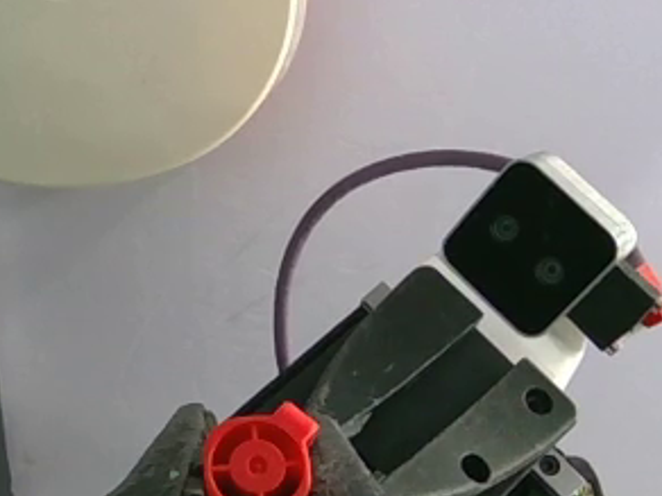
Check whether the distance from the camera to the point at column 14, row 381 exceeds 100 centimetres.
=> no
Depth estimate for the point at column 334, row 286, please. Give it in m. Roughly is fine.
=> 0.75 metres
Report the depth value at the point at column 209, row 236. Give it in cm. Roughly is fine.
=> 74 centimetres
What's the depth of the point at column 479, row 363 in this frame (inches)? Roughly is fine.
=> 11 inches
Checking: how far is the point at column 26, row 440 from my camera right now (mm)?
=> 750 millimetres
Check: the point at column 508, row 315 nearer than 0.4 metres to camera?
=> yes
